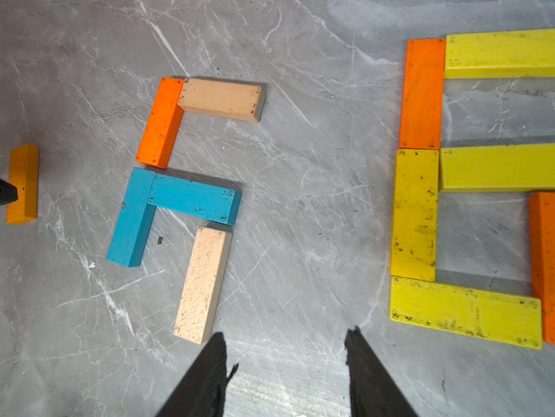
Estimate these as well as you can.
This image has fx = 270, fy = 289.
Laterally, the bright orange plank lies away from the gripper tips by 133 millimeters left.
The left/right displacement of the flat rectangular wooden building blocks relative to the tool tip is 160 millimeters right.
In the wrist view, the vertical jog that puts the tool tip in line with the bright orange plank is 26 millimeters up.
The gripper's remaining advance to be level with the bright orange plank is 217 millimeters.
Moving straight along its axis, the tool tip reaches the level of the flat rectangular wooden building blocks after 114 millimeters.
